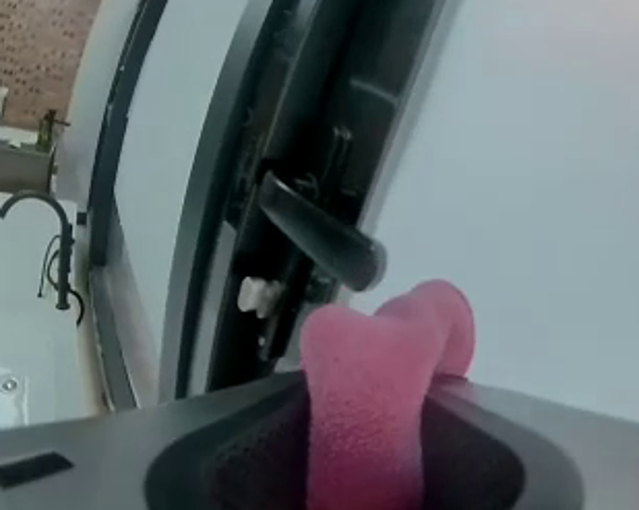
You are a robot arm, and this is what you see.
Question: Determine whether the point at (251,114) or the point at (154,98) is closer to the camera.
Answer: point at (251,114)

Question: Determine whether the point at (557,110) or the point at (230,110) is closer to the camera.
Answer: point at (557,110)

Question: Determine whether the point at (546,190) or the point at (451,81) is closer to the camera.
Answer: point at (546,190)

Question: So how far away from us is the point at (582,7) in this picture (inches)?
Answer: 4.7

